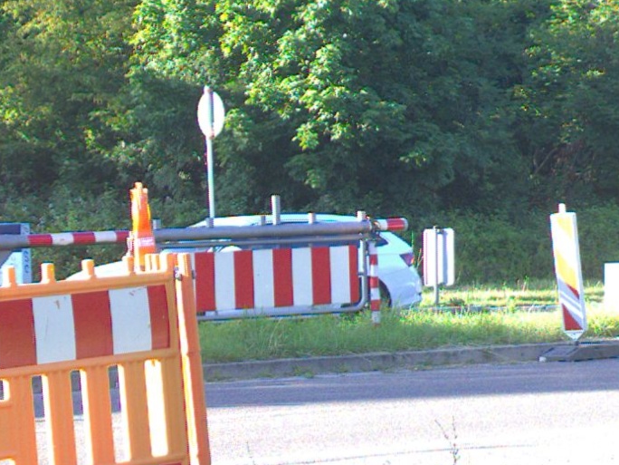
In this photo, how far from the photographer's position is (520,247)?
56.1 m

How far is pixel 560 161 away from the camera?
2376 inches

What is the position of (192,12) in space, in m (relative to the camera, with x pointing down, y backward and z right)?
(-4.05, -57.63, -2.16)

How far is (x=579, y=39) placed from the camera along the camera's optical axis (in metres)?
64.0

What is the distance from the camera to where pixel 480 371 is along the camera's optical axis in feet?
83.9

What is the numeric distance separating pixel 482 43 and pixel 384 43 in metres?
2.69

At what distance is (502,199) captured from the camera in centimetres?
5955

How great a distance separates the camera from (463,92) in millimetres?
57184

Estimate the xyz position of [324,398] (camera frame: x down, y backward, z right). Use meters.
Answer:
(1.19, -22.47, 0.11)

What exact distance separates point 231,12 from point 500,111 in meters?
5.73

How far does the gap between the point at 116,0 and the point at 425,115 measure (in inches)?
315

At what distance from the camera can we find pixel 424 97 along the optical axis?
56162 millimetres

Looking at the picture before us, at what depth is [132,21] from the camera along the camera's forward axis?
6301cm

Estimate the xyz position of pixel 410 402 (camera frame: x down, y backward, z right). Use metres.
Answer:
(1.21, -22.07, 0.72)

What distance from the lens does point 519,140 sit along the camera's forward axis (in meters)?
58.3
